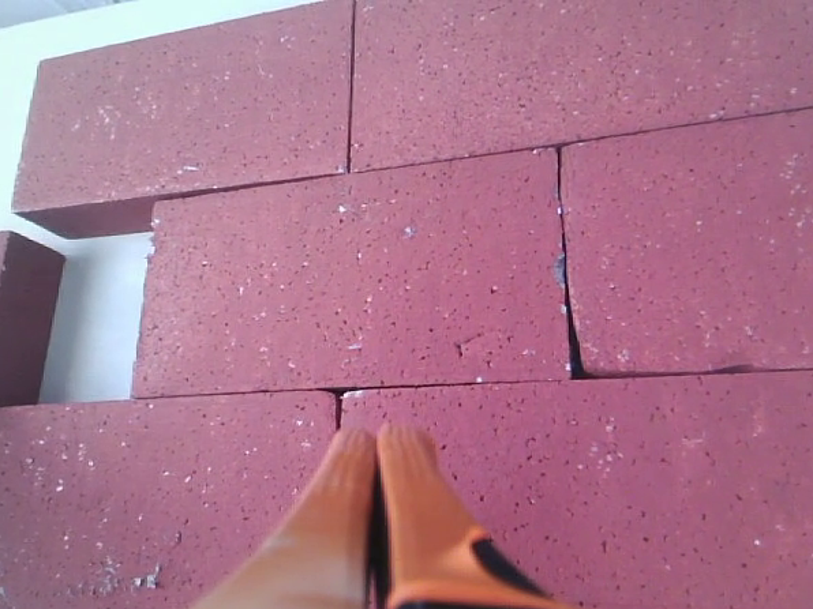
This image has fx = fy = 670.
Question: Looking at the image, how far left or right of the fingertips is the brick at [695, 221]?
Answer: Right by 144 mm

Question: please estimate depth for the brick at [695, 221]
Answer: Approx. 307 mm

